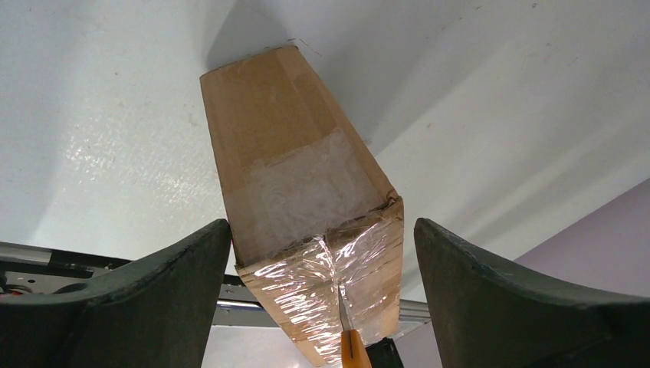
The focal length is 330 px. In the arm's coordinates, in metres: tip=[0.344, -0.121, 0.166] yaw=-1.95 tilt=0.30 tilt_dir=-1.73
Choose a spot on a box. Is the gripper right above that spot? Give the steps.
Box: pixel (314, 208)
Spot straight below the gripper: (321, 224)
Offset right in the picture ≈ -0.002 m
Offset up in the picture ≈ 0.011 m
Picture right, in the arm's axes = (cos(yaw), sin(yaw)) = (cos(-1.95), sin(-1.95)) = (-0.370, -0.929)
Picture up, in the arm's axes = (-sin(yaw), cos(yaw)) = (0.929, -0.370)
Move = offset right × picture right + offset up × picture up = -0.002 × (-0.370, -0.929) + 0.011 × (0.929, -0.370) = (0.011, -0.002) m
Target = tip + move = (0.344, -0.121) + (0.011, -0.002) = (0.355, -0.123) m
Length of the move = √(0.011² + (-0.002)²) = 0.011 m
Lined up (within 0.02 m)? 0.011 < 0.02, so yes
